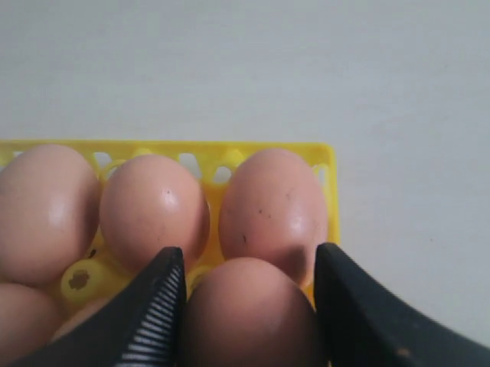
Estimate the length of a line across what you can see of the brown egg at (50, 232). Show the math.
True span ~ 5.2 cm
Endpoints: (50, 144), (50, 281)
Apparent span = 281 - 144 = 137 px
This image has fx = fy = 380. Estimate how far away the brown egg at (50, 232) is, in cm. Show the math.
Depth = focal length * true span / apparent span = 380 * 5.2 / 137 = 14.4 cm
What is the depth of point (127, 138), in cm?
24.4
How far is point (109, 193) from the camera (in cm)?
13.5
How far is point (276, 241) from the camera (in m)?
0.12
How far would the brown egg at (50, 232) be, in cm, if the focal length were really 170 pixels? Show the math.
Depth = focal length * true span / apparent span = 170 * 5.2 / 137 = 6.5 cm
